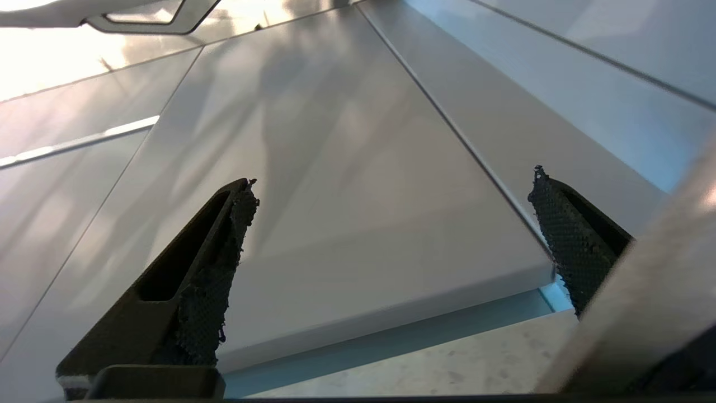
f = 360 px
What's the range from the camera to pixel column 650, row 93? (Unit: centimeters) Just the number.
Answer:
20.7
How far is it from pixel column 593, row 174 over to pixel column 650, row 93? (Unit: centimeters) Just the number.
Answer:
5.6
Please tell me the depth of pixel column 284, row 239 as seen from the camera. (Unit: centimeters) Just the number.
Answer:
25.5
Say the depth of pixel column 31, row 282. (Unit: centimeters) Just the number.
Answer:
28.4
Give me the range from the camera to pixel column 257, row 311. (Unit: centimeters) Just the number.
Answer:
21.3
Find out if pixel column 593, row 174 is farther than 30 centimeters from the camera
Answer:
no
